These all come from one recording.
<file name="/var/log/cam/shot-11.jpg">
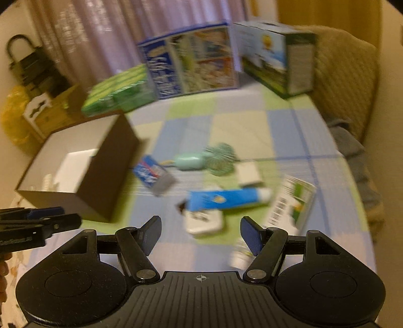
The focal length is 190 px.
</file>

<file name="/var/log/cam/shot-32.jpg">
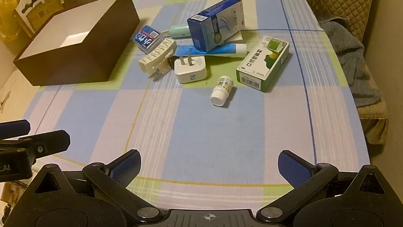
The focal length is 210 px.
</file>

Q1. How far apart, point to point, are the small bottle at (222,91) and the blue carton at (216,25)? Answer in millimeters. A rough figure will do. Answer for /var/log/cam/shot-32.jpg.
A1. Around 132 millimetres.

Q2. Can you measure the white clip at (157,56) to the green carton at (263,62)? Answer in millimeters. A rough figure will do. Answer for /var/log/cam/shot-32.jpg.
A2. About 203 millimetres apart.

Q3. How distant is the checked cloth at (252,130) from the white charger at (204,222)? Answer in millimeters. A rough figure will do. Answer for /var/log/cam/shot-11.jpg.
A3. Roughly 259 millimetres in a straight line.

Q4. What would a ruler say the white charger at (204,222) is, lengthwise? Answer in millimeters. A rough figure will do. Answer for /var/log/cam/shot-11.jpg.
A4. Looks like 65 millimetres.

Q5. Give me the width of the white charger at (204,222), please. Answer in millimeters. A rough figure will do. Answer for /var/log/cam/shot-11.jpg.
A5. My estimate is 40 millimetres.

